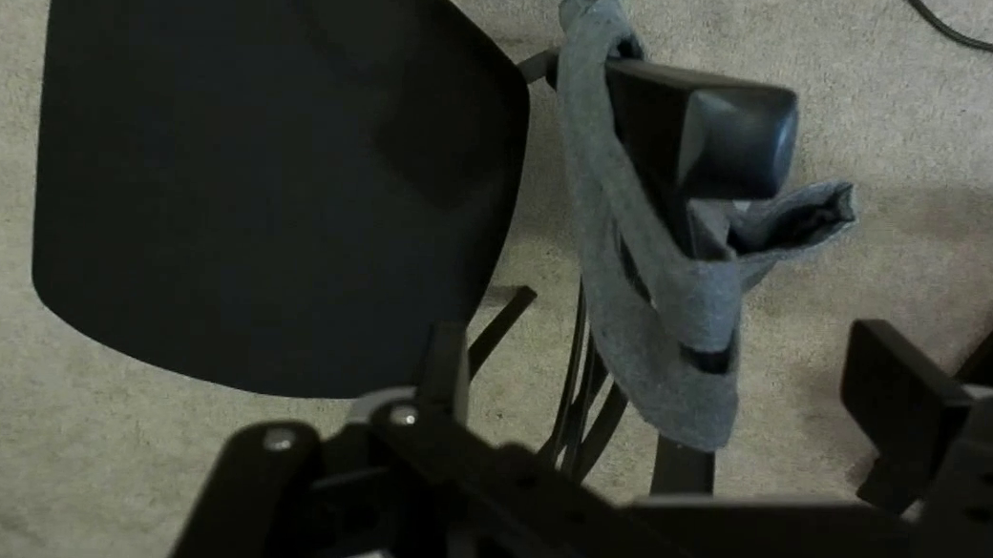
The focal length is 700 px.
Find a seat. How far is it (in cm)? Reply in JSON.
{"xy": [267, 176], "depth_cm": 61.0}
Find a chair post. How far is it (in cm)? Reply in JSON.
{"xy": [652, 120], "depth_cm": 18.0}
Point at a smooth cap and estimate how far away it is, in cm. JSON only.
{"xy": [737, 142], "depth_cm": 15.1}
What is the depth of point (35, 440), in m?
1.382
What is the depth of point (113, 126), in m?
0.614
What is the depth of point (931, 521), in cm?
8.1
